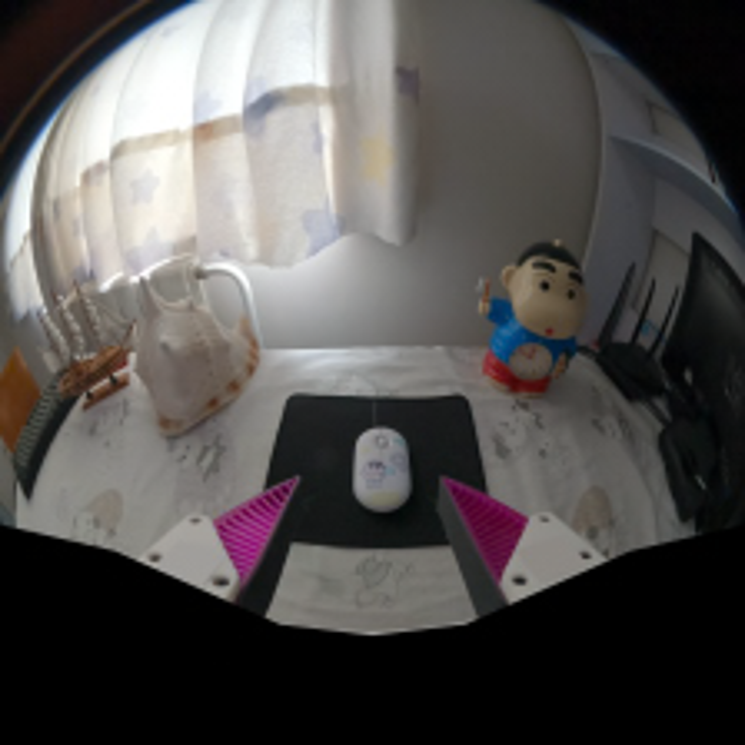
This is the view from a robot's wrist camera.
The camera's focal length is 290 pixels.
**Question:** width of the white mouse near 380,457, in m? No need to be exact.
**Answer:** 0.06

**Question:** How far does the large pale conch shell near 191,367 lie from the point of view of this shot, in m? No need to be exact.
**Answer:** 0.31

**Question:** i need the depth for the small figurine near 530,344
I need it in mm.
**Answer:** 351

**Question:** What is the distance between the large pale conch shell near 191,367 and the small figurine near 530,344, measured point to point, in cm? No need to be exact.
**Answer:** 44

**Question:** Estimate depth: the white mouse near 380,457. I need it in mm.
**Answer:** 300

